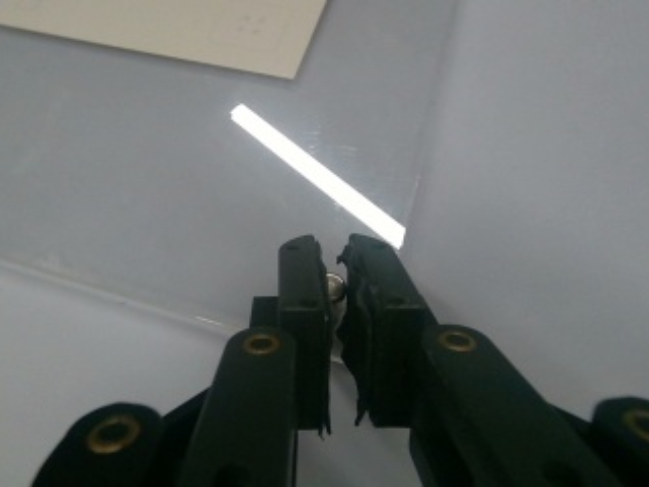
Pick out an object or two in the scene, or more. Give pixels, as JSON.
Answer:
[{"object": "small metal pin", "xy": [333, 285]}]

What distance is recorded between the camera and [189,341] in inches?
4.62

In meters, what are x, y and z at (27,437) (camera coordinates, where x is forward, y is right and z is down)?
(0.107, -0.076, 0.050)

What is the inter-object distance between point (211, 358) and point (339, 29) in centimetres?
12.6

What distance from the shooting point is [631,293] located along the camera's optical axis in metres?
0.122

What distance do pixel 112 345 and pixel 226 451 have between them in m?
0.083

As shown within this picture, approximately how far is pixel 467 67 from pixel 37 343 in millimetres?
162

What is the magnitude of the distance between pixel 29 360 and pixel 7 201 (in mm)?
55

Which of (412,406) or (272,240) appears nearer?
(412,406)

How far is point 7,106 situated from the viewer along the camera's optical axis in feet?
0.501

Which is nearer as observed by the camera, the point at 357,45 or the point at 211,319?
the point at 211,319

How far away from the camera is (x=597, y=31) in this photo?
0.532 ft

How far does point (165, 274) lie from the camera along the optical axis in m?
0.125

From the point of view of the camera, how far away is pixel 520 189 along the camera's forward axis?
0.444 ft

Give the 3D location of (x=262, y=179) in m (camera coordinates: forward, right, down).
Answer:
(0.138, -0.020, -0.020)

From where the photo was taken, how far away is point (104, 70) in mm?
159

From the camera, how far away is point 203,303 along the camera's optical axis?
122mm

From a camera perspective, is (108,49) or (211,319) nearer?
(211,319)
